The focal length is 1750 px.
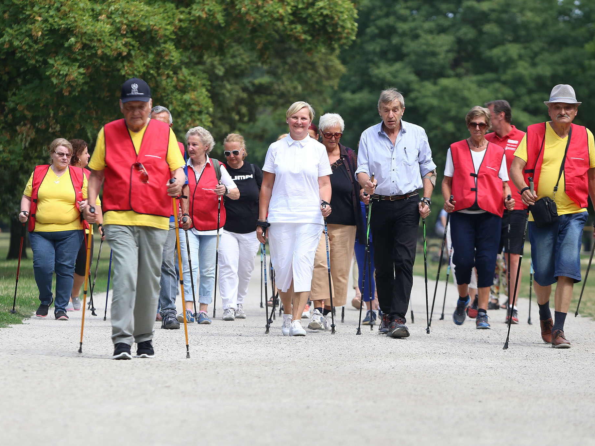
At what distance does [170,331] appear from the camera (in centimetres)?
1783

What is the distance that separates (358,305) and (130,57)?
9.67 meters

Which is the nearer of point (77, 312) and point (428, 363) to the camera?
point (428, 363)

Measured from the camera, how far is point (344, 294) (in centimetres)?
1970

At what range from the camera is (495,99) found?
72980 millimetres

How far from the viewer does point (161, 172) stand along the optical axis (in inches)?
534

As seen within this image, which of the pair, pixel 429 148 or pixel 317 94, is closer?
pixel 429 148

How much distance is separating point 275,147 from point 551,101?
285cm

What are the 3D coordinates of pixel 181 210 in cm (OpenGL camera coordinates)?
(-102, 11, -1549)

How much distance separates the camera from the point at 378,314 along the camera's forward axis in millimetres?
22232

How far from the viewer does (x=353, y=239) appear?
19764 millimetres

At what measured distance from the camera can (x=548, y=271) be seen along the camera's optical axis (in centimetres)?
1643

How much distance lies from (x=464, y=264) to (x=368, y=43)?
59.8 meters

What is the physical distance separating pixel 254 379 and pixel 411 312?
9.19m

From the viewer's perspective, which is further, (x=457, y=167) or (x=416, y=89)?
(x=416, y=89)

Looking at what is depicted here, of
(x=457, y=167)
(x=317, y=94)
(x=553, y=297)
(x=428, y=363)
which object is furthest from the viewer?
(x=317, y=94)

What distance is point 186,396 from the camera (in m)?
10.4

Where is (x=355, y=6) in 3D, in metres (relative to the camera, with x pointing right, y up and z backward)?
(1.55, 5.77, -46.62)

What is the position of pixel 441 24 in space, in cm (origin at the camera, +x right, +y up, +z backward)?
(649, 894, -7873)

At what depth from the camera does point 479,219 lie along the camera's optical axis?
19729 mm

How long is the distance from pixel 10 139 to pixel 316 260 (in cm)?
1362

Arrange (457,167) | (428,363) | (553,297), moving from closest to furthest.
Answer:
(428,363), (457,167), (553,297)

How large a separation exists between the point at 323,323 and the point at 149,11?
14720 mm
